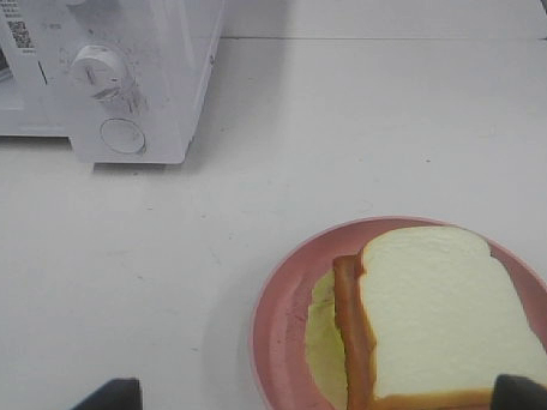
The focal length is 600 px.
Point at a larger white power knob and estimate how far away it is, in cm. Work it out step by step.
Position in the image: (101, 74)
Endpoints: (75, 83), (123, 59)
Size in pixels = √((123 − 75)² + (83 − 59)²) = 54 px
True size ≈ 3.9 cm
Distance from the camera = focal length × true size ÷ size in pixels = 600 × 3.9 ÷ 54 = 43.3 cm
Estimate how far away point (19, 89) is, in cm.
47.0
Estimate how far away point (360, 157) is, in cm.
55.4
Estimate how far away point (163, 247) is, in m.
0.477
